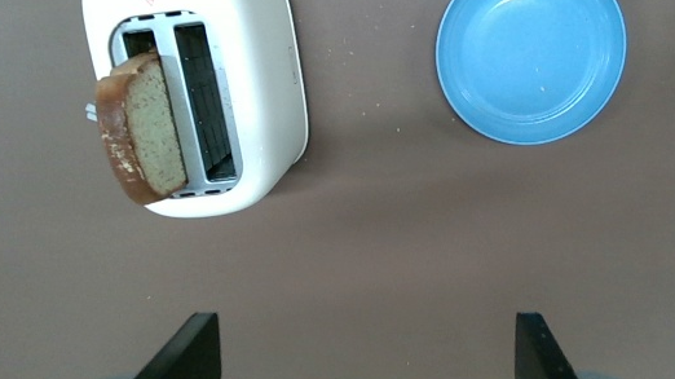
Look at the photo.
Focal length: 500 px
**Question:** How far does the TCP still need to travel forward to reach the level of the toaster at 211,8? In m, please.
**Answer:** 0.232 m

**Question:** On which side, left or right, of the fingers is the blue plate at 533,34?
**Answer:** right

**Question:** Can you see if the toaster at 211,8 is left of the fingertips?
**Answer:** yes

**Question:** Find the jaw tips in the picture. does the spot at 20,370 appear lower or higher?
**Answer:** lower

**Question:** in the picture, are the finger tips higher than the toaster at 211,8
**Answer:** no

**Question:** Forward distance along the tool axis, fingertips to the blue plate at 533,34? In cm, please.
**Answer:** 38.4 cm

